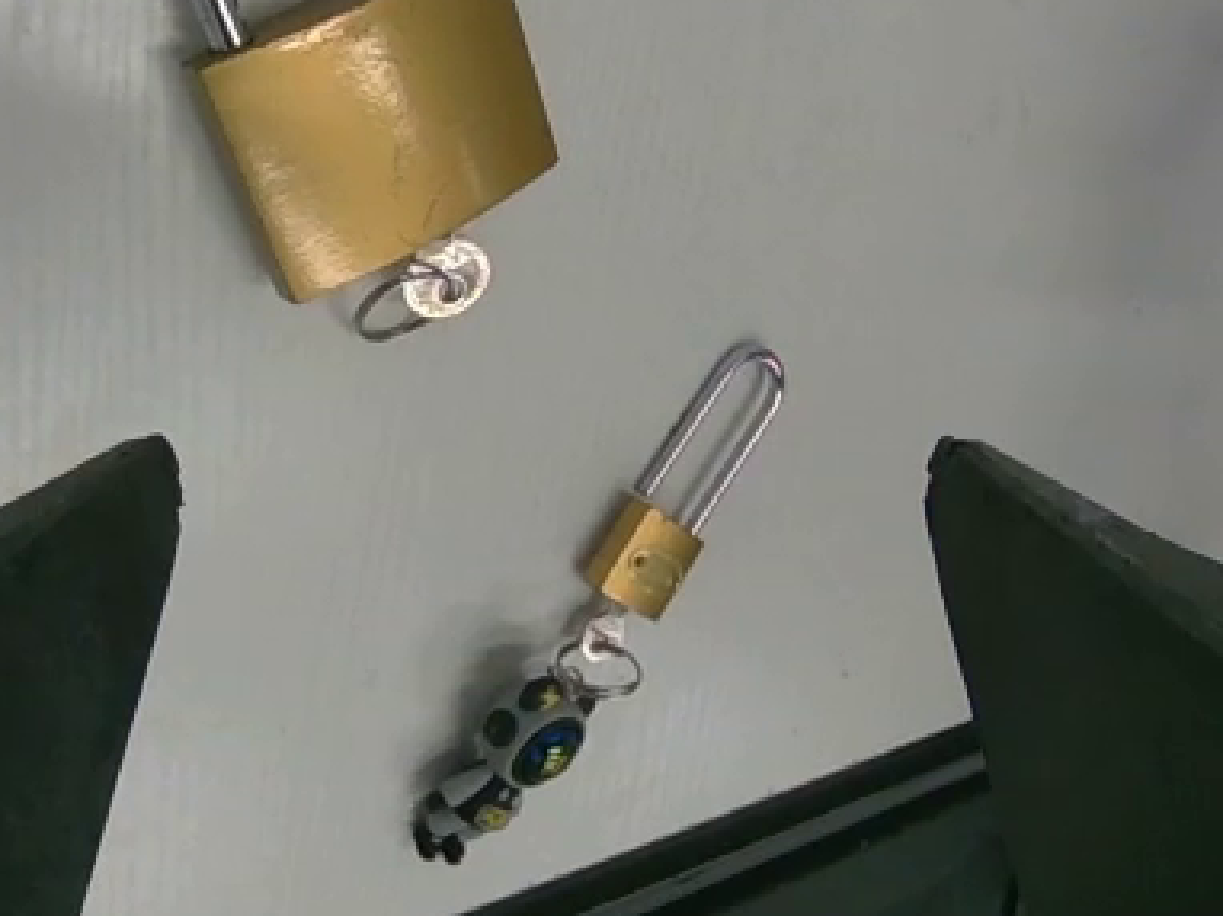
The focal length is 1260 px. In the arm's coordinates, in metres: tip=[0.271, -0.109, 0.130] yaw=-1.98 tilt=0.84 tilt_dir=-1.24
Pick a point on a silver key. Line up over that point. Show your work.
Silver key: pixel (446, 286)
Going straight down, the gripper lands at: (157, 237)
Gap right in the picture ~ 0.062 m
Gap up in the picture ~ -0.022 m
Picture right, in the arm's axes = (cos(yaw), sin(yaw)) = (cos(-1.98), sin(-1.98)) = (-0.398, -0.917)
Picture up, in the arm's axes = (-sin(yaw), cos(yaw)) = (0.917, -0.398)
Move = gap right * picture right + gap up * picture up = 0.062 * (-0.398, -0.917) + (-0.022) * (0.917, -0.398) = (-0.045, -0.048) m
New position = tip + move = (0.271, -0.109) + (-0.045, -0.048) = (0.226, -0.157) m
Length of the move = sqrt((-0.045)**2 + (-0.048)**2) = 0.066 m
Lined up already (within 0.02 m)? 0.066 >= 0.02, so no
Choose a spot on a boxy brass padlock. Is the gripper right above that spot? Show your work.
Boxy brass padlock: pixel (369, 129)
Going straight down, the gripper lands at: (157, 237)
Gap right in the picture ~ 0.036 m
Gap up in the picture ~ 0.019 m
Picture right, in the arm's axes = (cos(yaw), sin(yaw)) = (cos(-1.98), sin(-1.98)) = (-0.398, -0.917)
Picture up, in the arm's axes = (-sin(yaw), cos(yaw)) = (0.917, -0.398)
Move = gap right * picture right + gap up * picture up = 0.036 * (-0.398, -0.917) + 0.019 * (0.917, -0.398) = (0.003, -0.041) m
New position = tip + move = (0.271, -0.109) + (0.003, -0.041) = (0.274, -0.150) m
Length of the move = sqrt(0.003**2 + (-0.041)**2) = 0.041 m
Lined up (within 0.02 m)? 0.041 >= 0.02, so no
